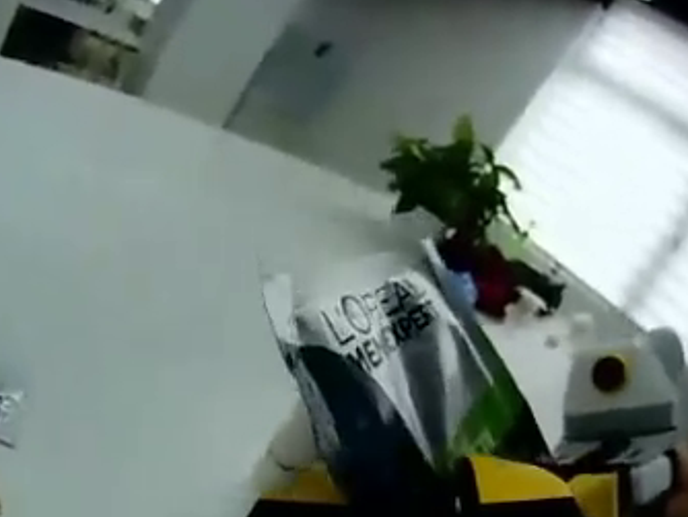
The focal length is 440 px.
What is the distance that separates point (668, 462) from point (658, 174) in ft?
7.660

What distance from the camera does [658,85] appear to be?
186.3 cm

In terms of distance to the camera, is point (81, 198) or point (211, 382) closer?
point (211, 382)

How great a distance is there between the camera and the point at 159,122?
91.3 cm

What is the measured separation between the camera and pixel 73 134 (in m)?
0.594

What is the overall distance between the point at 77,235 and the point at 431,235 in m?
0.863

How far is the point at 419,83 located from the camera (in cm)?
263.3

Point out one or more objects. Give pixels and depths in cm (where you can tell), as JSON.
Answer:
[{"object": "clear plastic pouch", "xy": [392, 363]}, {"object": "white table", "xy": [11, 219]}, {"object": "potted plant", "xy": [456, 188], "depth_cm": 98.7}]

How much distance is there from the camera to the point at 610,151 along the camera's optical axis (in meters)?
2.014

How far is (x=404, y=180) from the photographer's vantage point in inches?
41.83

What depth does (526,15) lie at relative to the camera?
2.291 metres

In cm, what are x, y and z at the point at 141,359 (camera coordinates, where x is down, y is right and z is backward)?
(7.9, -16.6, -32.0)

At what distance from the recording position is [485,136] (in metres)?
2.398

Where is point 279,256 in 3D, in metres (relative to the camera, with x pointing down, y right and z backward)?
(-0.003, -0.098, -0.659)

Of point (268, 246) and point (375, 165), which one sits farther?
point (375, 165)

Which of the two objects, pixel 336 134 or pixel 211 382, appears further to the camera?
pixel 336 134

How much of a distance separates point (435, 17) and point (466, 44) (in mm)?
338

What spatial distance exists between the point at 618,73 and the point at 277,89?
2.435m
